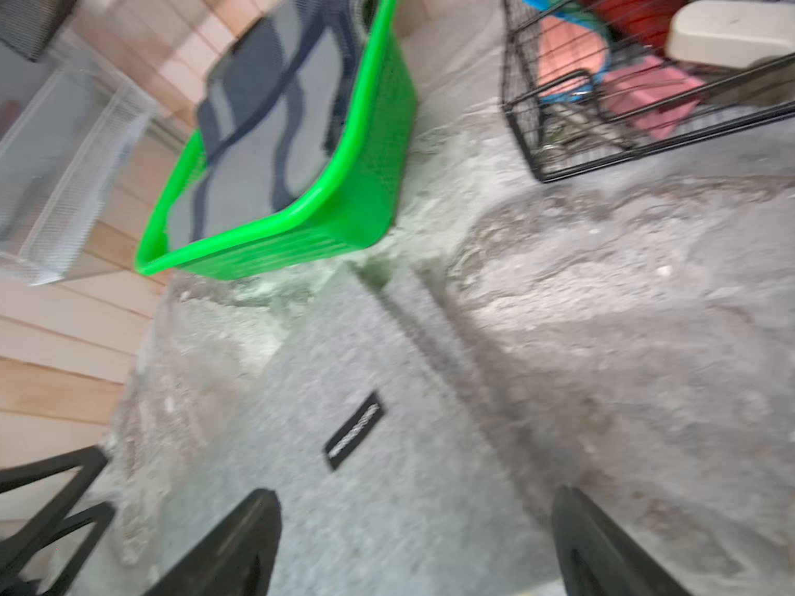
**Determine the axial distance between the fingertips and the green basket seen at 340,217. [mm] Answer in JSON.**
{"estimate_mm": 225}

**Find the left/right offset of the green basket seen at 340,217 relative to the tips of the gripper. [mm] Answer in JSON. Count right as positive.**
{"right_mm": -70}

